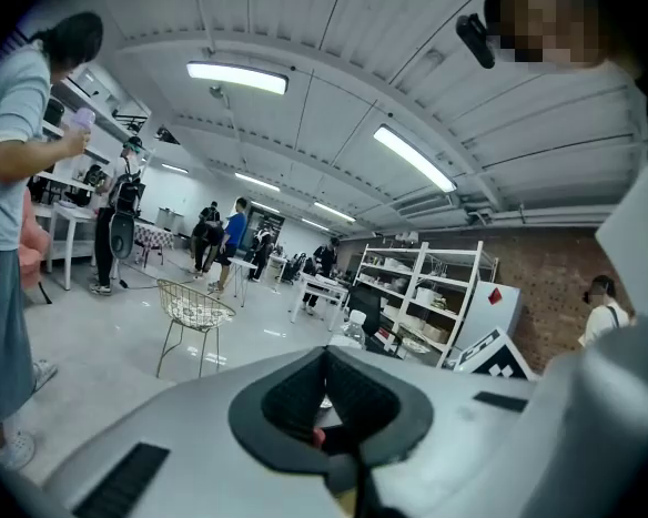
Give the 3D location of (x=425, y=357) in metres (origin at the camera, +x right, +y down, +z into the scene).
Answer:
(1.510, 1.448, 2.046)

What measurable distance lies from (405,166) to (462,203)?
1.16 meters

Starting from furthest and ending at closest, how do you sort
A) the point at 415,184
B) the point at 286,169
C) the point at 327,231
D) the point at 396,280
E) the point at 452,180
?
the point at 327,231
the point at 286,169
the point at 396,280
the point at 415,184
the point at 452,180

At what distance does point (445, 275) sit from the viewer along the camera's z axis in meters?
2.22

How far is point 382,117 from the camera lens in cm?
161.7

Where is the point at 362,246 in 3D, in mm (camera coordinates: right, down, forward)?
(1111, -359, 4808)

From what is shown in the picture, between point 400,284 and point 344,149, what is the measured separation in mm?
2602

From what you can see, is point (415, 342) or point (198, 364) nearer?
point (198, 364)

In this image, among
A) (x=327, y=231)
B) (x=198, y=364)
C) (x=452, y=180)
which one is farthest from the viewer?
(x=327, y=231)

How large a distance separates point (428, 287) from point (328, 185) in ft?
10.25

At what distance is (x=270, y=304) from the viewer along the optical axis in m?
3.06

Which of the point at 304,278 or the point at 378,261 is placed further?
the point at 378,261

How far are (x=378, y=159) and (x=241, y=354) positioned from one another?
3219mm

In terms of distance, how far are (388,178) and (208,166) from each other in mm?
4949

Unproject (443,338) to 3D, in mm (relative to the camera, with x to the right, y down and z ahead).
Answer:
(1654, 1090, 1906)

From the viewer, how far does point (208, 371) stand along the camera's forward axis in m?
1.02

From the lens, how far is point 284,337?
2055 mm

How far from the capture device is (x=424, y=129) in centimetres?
135.1

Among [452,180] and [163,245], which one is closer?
[452,180]

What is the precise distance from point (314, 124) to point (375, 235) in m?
2.97

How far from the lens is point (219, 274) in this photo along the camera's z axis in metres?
3.48

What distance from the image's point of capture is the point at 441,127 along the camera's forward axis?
133.6 centimetres

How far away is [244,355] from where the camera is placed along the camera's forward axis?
1.42 metres
